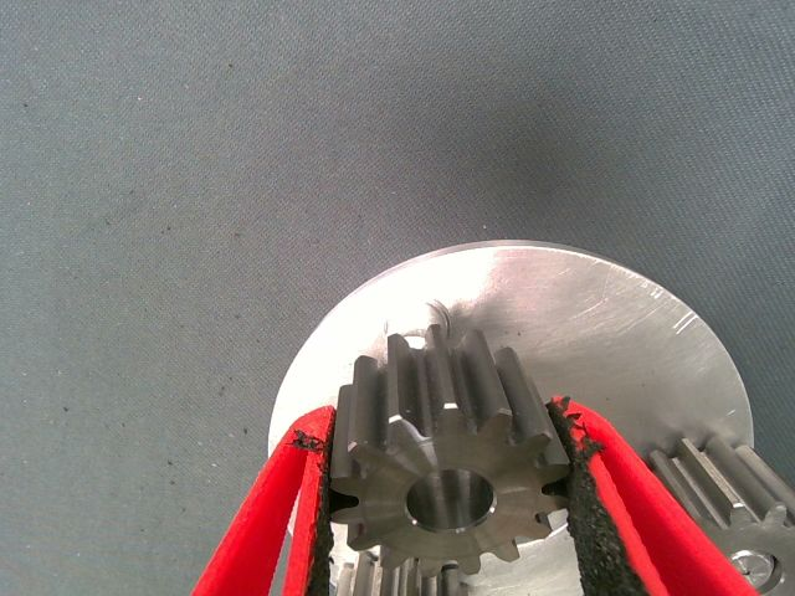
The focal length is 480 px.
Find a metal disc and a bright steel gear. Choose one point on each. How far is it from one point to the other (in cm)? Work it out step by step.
Metal disc: at (600, 335), depth ~ 12.3 cm
Bright steel gear: at (449, 452), depth ~ 7.8 cm
Gap in the image plane ~ 4.6 cm
Depth gap = 12.3 - 7.8 = 4.5 cm
Straight-line distance = sqrt(gap in the image plane**2 + depth gap**2) = sqrt(4.6**2 + 4.5**2) = 6.4 cm
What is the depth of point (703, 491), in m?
0.121
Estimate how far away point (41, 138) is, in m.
0.131
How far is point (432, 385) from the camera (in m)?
0.082
